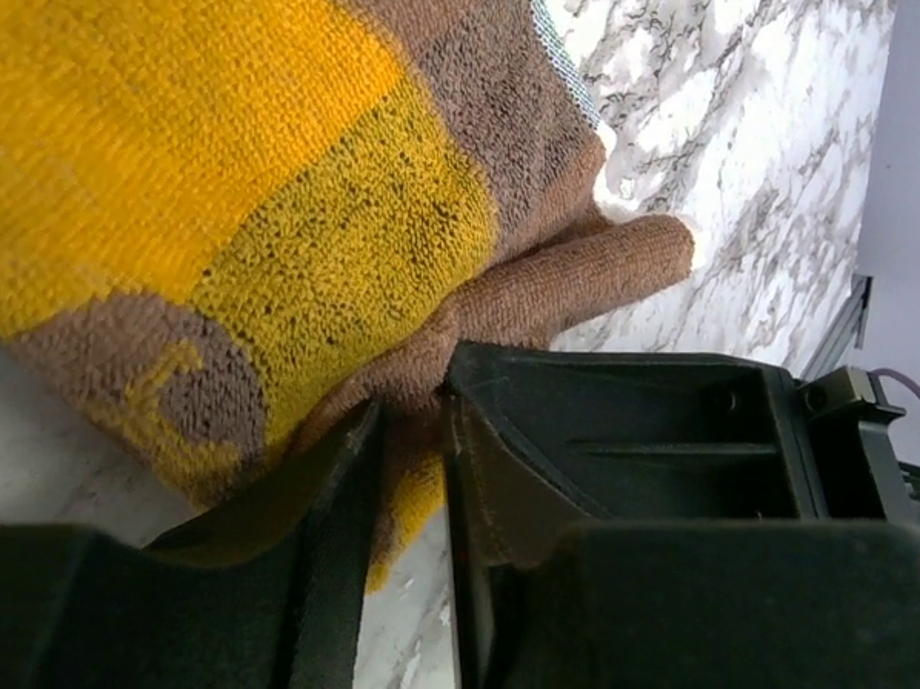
Q: Identify whether the towel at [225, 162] is left or right of the gripper in the image.
A: left
